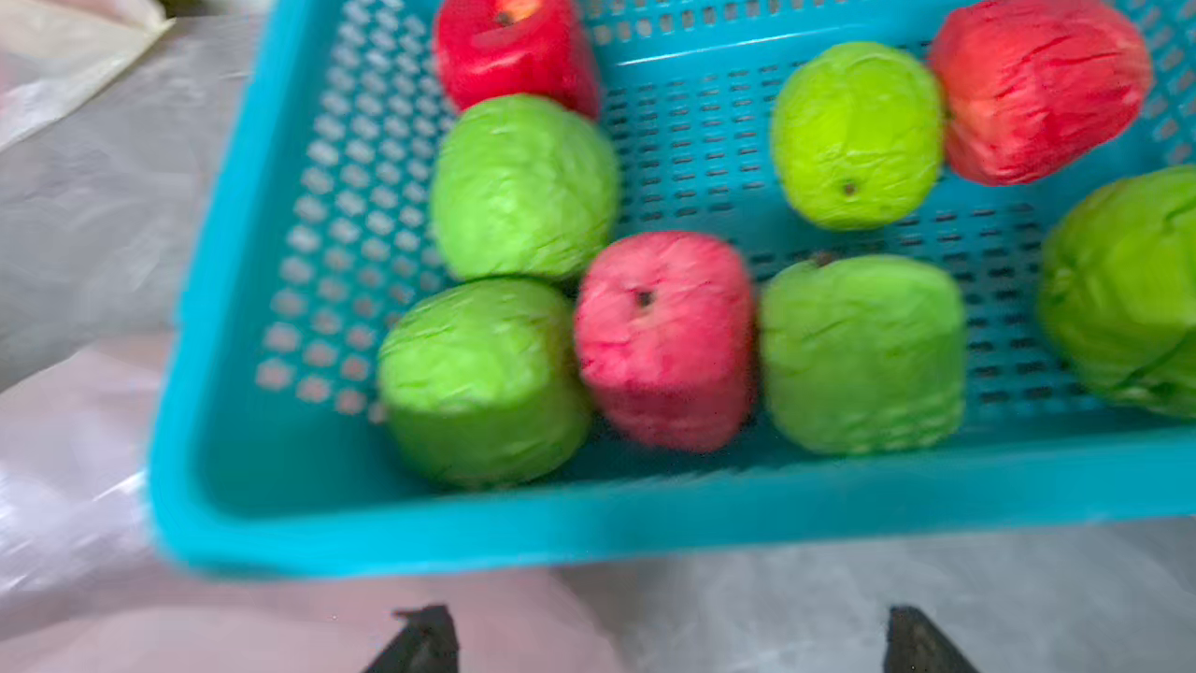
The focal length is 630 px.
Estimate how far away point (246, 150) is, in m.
0.195
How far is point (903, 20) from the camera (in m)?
0.303
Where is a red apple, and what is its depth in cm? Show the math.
Location: (514, 44)
Edges: (435, 33), (590, 43)
Size in the image = sqrt((590 - 435)^2 + (43 - 33)^2) = 155 px
Actual size ≈ 6.3 cm
Depth = focal length * actual size / size in the image = 630 * 6.3 / 155 = 25.6 cm
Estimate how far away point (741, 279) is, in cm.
20.1
